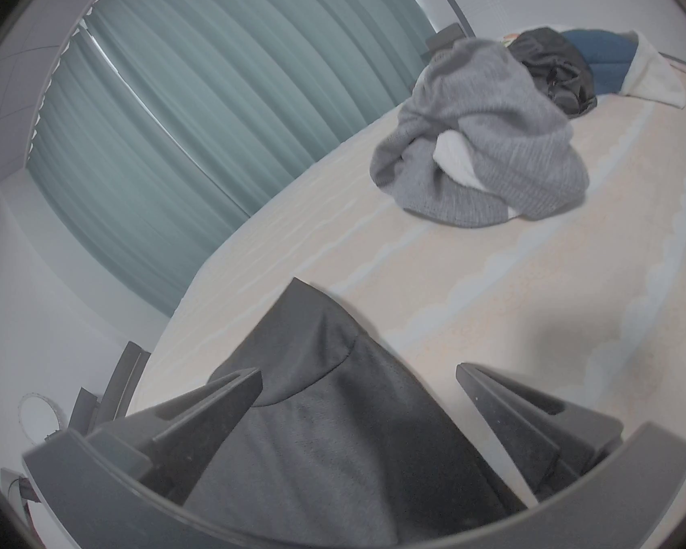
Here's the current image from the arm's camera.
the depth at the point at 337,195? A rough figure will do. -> 36 centimetres
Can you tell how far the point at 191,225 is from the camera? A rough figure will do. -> 139 centimetres
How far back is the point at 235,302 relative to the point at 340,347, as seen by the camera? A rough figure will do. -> 21 centimetres
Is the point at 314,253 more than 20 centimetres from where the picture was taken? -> yes
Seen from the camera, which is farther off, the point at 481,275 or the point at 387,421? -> the point at 481,275
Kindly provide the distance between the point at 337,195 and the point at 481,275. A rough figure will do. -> 30 centimetres
